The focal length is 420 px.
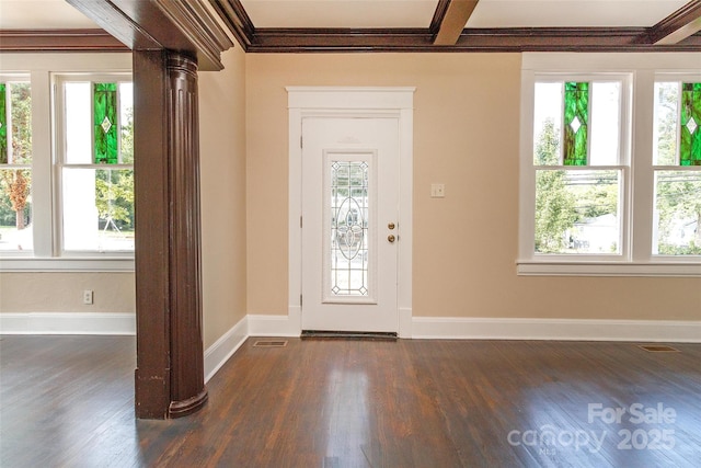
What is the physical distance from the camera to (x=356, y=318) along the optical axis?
379 cm

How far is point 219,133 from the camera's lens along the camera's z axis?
3014 millimetres

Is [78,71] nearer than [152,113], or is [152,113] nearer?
[152,113]

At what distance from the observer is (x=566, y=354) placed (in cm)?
333

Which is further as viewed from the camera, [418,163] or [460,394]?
[418,163]

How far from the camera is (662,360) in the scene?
3.21 meters

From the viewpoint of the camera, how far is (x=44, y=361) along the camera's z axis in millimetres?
3164

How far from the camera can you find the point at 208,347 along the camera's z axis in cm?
282

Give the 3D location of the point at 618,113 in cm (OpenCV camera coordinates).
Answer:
(236, -106, 372)

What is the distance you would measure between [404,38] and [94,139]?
293cm

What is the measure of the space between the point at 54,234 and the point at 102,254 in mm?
452

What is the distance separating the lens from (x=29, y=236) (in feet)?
12.8

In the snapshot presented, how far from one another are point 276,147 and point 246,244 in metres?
0.91

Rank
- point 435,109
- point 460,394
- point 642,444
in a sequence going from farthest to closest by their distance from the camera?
point 435,109 > point 460,394 > point 642,444

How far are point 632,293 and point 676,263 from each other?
0.44 metres

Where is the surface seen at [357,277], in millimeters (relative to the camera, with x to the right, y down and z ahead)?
(64, 394, 3799)

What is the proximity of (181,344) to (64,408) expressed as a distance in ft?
2.68

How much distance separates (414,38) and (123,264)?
329 cm

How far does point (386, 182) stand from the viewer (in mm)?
3732

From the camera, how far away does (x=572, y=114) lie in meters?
3.72

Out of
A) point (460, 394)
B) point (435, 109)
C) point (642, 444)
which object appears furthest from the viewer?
point (435, 109)

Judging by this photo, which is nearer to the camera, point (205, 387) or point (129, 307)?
point (205, 387)

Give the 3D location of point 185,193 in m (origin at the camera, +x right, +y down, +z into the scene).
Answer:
(-0.89, -0.22, 2.28)
